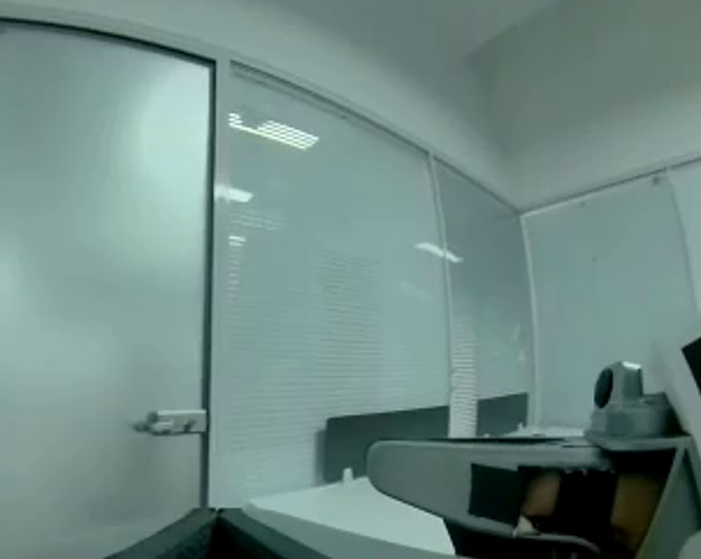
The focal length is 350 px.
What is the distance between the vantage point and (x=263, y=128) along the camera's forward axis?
1318mm

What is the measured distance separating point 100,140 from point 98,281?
465mm

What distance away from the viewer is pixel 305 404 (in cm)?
119.7

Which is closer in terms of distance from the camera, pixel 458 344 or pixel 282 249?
pixel 282 249

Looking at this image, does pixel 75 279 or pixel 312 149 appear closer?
pixel 75 279

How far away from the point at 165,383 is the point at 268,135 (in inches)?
39.37

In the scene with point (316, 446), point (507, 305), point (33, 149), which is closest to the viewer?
point (33, 149)

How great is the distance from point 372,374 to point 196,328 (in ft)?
2.56

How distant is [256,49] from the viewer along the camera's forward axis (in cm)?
138.8

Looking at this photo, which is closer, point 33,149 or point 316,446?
point 33,149

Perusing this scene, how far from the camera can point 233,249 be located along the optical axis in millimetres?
1104

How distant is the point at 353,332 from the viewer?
1.43 metres

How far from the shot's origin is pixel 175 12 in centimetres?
115.1

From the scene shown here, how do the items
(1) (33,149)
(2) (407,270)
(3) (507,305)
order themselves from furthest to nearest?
(3) (507,305), (2) (407,270), (1) (33,149)

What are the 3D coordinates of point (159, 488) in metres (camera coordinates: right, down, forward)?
(-0.504, 0.598, 0.774)

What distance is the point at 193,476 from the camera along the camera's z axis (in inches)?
33.80

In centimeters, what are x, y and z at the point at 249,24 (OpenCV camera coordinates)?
(-35.1, -116.0, 140.7)

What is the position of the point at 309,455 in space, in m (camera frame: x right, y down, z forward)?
(-0.113, 0.628, 1.174)

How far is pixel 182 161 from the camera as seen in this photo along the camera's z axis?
1056 mm

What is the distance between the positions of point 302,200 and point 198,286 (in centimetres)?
56.4

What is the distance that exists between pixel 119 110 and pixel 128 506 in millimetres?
1254

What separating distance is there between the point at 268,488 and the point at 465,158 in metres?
2.31

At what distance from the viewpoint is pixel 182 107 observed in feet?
3.61
